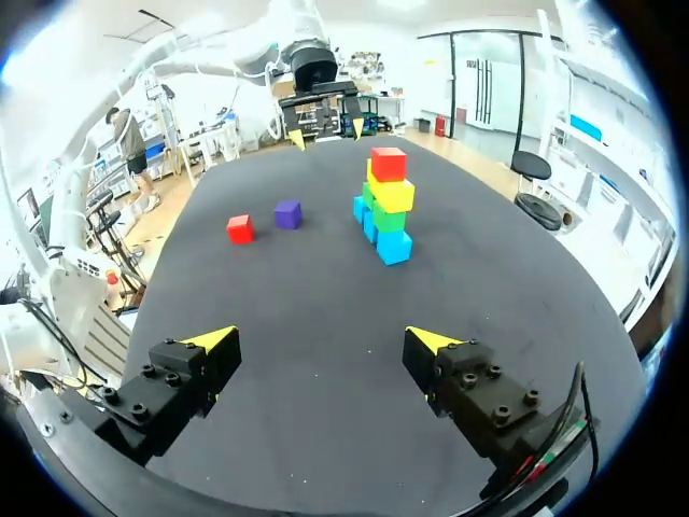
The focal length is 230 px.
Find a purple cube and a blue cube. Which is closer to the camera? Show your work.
Purple cube: pixel (287, 210), depth ≈ 31.0 cm
Blue cube: pixel (393, 248), depth ≈ 24.5 cm
Comparison: 24.5 < 31.0
Closer to the camera: blue cube
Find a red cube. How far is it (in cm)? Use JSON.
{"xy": [240, 228], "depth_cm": 29.6}
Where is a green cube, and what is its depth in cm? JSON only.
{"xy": [385, 221], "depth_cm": 24.2}
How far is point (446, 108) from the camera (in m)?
3.48
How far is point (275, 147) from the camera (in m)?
3.52
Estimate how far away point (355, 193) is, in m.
0.40
